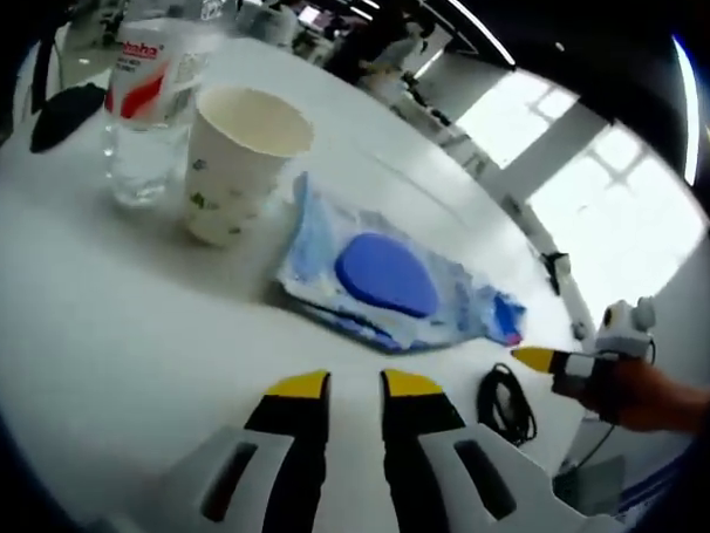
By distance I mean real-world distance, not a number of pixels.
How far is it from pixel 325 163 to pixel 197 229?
0.636ft

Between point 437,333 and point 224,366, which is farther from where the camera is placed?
point 437,333

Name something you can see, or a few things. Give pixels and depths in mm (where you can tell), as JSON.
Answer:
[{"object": "wet-wipe pack", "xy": [382, 274], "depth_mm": 205}, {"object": "black cable", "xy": [506, 404]}, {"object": "paper cup", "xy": [236, 158], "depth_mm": 85}, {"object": "clear water bottle", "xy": [143, 111]}]

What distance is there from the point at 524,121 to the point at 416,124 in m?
1.72

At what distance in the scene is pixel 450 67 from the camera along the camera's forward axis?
14.032 ft

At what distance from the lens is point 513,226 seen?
116.0cm

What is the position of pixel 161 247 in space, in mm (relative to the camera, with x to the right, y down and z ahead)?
(-115, -11, 114)

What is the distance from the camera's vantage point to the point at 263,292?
0.476ft

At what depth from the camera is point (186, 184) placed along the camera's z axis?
105 millimetres

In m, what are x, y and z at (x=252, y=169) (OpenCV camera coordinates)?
(-0.043, -0.041, 0.092)

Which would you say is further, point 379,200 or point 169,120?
point 379,200

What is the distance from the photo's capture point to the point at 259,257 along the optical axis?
0.516 ft

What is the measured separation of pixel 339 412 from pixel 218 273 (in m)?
0.11

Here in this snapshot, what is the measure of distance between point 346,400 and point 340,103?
0.58 meters

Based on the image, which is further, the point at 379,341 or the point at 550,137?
the point at 550,137

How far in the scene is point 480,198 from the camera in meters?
0.86

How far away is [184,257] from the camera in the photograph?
12.3 centimetres

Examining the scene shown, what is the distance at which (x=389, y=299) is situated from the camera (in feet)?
0.63
